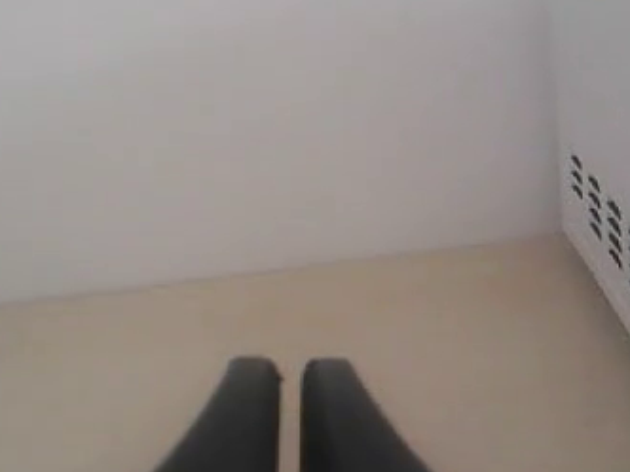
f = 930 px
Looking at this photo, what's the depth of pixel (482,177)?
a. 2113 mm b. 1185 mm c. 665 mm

c. 665 mm

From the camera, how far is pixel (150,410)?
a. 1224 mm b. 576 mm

b. 576 mm

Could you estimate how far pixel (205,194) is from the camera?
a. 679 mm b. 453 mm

a. 679 mm

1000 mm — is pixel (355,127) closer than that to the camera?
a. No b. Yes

b. Yes

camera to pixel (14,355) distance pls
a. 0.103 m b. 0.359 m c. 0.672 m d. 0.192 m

c. 0.672 m

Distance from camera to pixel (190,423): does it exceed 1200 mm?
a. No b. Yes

a. No

